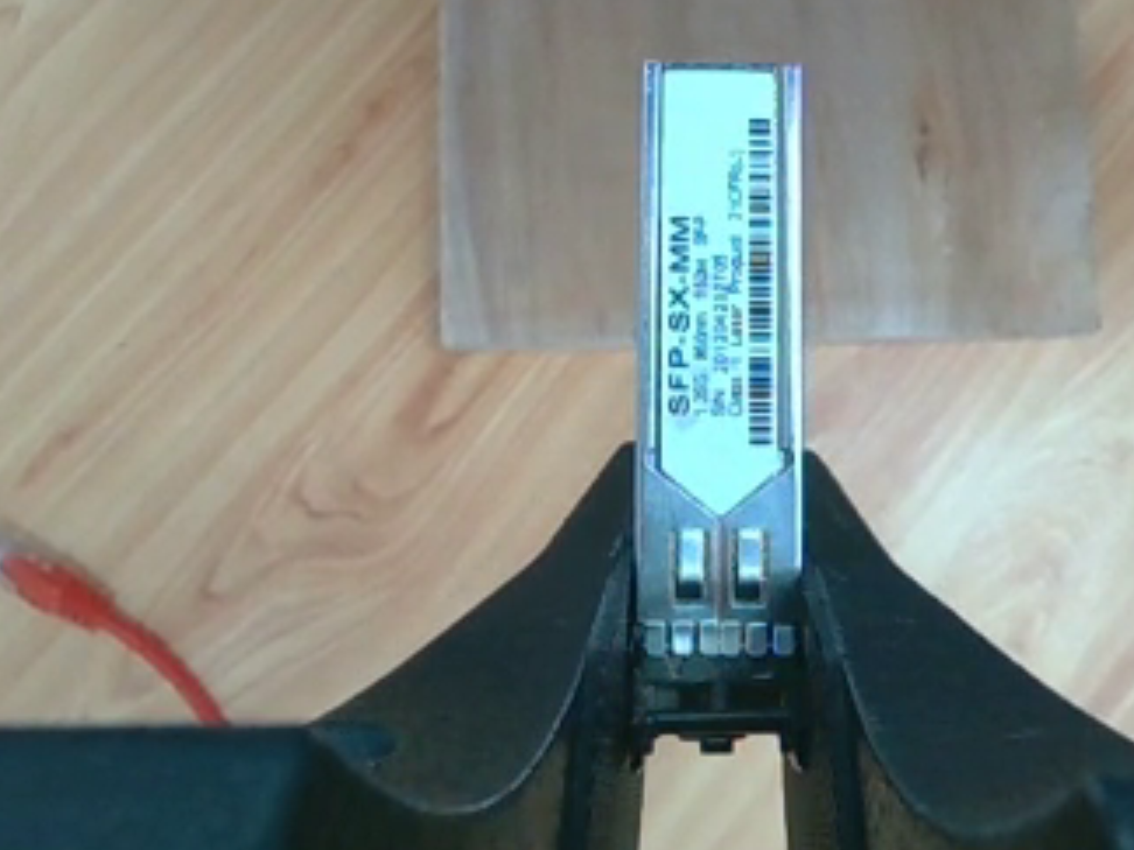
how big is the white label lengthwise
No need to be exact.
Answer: It's about 0.04 m long.
